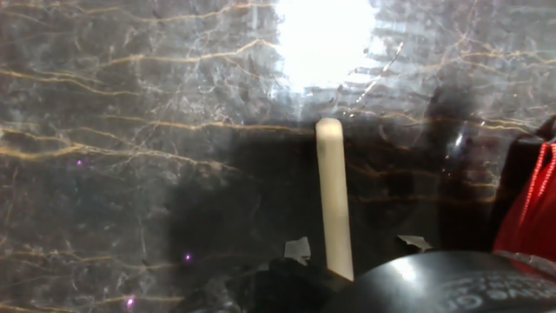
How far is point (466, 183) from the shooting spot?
232 millimetres

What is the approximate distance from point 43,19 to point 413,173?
22.8cm

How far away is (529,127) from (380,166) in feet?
0.285

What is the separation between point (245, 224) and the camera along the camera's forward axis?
23.9 cm

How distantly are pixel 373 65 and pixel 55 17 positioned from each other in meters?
0.180

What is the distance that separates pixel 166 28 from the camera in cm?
22.0

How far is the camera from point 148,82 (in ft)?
0.739

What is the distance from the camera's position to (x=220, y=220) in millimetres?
238

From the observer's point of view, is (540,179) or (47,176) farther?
(47,176)

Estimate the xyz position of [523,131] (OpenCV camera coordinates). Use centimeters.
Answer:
(13.8, -1.6, 22.7)

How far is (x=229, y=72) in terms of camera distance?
0.734ft

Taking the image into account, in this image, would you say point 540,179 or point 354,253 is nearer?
point 540,179

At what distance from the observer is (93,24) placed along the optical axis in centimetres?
22.0

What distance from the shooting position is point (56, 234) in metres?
0.242

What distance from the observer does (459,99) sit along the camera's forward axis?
8.83 inches

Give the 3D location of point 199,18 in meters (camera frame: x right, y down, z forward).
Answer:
(-0.047, -0.078, 0.219)

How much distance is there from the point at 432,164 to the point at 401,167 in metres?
0.018

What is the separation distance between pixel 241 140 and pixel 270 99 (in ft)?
0.096

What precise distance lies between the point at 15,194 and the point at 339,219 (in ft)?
0.638

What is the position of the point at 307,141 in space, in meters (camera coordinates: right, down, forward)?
(0.014, -0.010, 0.230)
